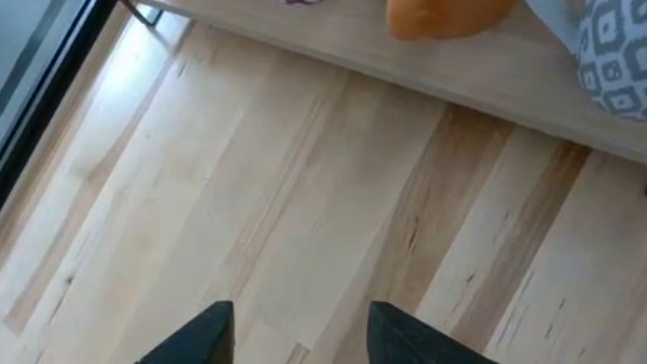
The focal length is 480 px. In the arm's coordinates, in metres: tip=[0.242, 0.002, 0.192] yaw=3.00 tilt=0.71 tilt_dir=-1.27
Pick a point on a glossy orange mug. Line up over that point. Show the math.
Glossy orange mug: pixel (446, 2)
Going straight down, the gripper lands at: (398, 358)
Error right in the image ≈ 0.045 m
Error up in the image ≈ 0.163 m
Image right, in the arm's axes = (cos(yaw), sin(yaw)) = (cos(3.00), sin(3.00)) = (-0.990, 0.141)
Image up, in the arm's axes = (-sin(yaw), cos(yaw)) = (-0.141, -0.990)
Move = error right × image right + error up × image up = 0.045 × (-0.990, 0.141) + 0.163 × (-0.141, -0.990) = (-0.068, -0.155) m
New position = tip + move = (0.242, 0.002) + (-0.068, -0.155) = (0.174, -0.153) m
Length of the move = √((-0.068)² + (-0.155)²) = 0.169 m
Lined up to begin with (within 0.02 m)? 0.169 ≥ 0.02, so no
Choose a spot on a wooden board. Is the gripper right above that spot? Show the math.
Wooden board: pixel (502, 73)
Going straight down, the gripper lands at: (398, 358)
Error right in the image ≈ 0.073 m
Error up in the image ≈ 0.151 m
Image right, in the arm's axes = (cos(yaw), sin(yaw)) = (cos(3.00), sin(3.00)) = (-0.990, 0.141)
Image up, in the arm's axes = (-sin(yaw), cos(yaw)) = (-0.141, -0.990)
Move = error right × image right + error up × image up = 0.073 × (-0.990, 0.141) + 0.151 × (-0.141, -0.990) = (-0.094, -0.139) m
New position = tip + move = (0.242, 0.002) + (-0.094, -0.139) = (0.148, -0.137) m
Length of the move = √((-0.094)² + (-0.139)²) = 0.168 m
Lined up (within 0.02 m)? 0.168 ≥ 0.02, so no
